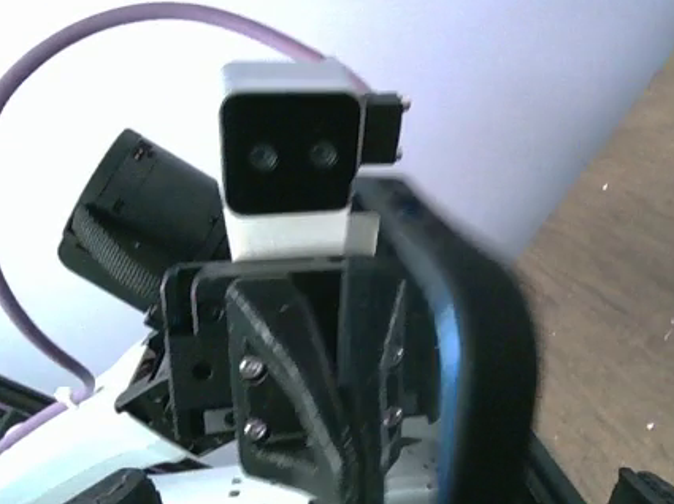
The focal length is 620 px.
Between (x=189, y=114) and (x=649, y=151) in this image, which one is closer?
(x=649, y=151)

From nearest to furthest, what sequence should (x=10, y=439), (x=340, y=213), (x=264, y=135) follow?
(x=264, y=135), (x=340, y=213), (x=10, y=439)

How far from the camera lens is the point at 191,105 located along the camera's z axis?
2.049ft

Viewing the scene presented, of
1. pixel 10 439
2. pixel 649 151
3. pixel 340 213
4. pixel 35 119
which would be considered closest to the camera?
pixel 340 213

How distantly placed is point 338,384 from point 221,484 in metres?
0.308

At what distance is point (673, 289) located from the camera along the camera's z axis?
43.7 centimetres

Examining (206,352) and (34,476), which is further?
(34,476)

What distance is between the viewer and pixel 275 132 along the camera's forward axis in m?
0.182

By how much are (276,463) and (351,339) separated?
47 mm

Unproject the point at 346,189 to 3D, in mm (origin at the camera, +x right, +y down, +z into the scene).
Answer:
(3, -20, 198)

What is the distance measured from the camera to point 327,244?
211mm

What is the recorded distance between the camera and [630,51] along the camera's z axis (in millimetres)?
667

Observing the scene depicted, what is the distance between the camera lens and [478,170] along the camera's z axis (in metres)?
0.687

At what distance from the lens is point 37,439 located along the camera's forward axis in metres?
0.400

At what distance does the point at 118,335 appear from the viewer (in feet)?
2.278

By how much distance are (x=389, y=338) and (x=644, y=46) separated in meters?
0.640

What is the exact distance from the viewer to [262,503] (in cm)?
41.1

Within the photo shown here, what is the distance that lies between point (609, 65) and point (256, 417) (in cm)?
63.1

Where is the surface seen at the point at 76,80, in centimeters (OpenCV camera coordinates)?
(-24.5, -16.2, 60.5)

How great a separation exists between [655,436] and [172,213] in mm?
332

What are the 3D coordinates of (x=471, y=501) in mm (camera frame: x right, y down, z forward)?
(19, 34, 82)

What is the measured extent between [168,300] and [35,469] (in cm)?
27.4
